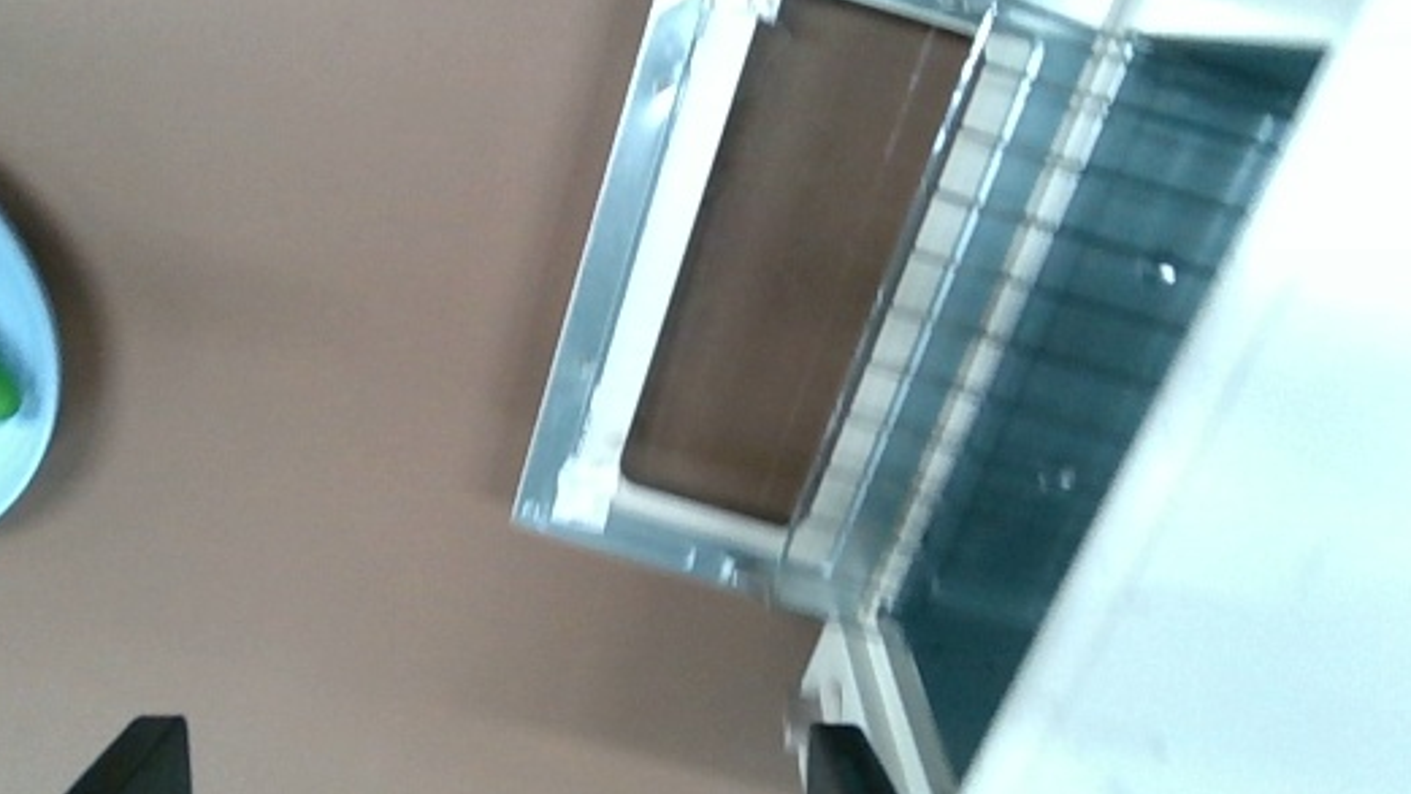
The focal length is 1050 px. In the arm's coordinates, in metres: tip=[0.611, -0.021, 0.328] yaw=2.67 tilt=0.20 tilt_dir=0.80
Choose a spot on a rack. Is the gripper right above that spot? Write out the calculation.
Rack: at (1060, 310)
Going straight down, the gripper lands at: (606, 262)
Error right in the picture ≈ 0.188 m
Error up in the picture ≈ -0.018 m
Picture right, in the arm's axes = (cos(yaw), sin(yaw)) = (cos(2.67), sin(2.67)) = (-0.891, 0.454)
Picture up, in the arm's axes = (-sin(yaw), cos(yaw)) = (-0.454, -0.891)
Move = error right × picture right + error up × picture up = 0.188 × (-0.891, 0.454) + (-0.018) × (-0.454, -0.891) = (-0.159, 0.101) m
Goal = tip + move = (0.611, -0.021) + (-0.159, 0.101) = (0.452, 0.080) m
Length of the move = √((-0.159)² + 0.101²) = 0.188 m
Lined up (within 0.02 m)? 0.188 ≥ 0.02, so no
